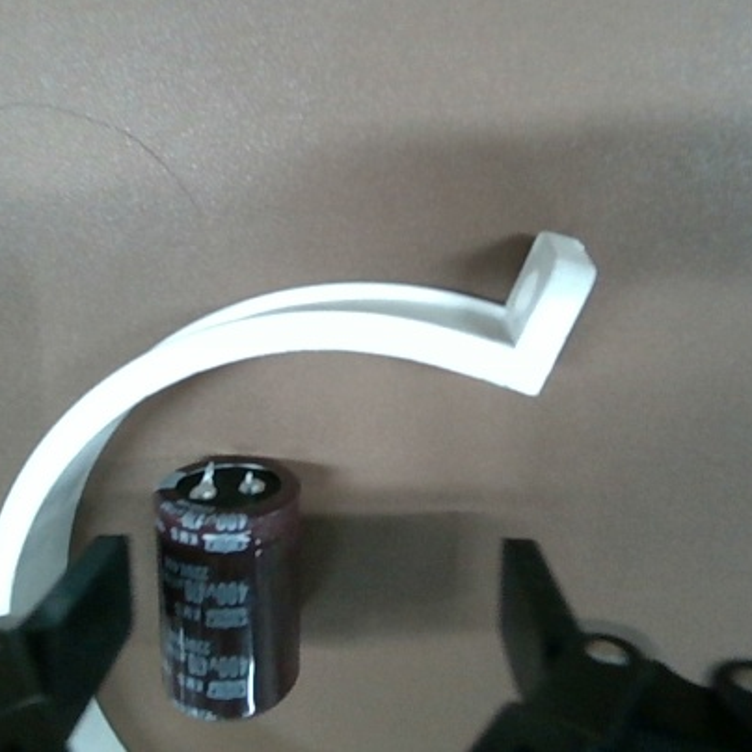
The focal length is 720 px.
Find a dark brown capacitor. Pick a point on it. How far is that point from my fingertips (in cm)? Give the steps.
Where the fingertips would meet: at (314, 586), depth ~ 16.4 cm
Dark brown capacitor: at (224, 585), depth ~ 13.4 cm
Ahead = object depth - fingertip depth = 13.4 - 16.4 = -3.0 cm
Right of the fingertips ~ -1.5 cm
Down from the fingertips ~ -1.1 cm
Total distance = sqrt(ahead**2 + right**2 + down**2) = sqrt((-3.0)**2 + (-1.5)**2 + (-1.1)**2) = 3.5 cm
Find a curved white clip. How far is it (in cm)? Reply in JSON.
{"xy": [298, 334], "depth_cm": 13.1}
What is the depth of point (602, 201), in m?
0.146
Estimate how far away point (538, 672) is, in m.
0.117
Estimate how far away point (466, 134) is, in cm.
14.6
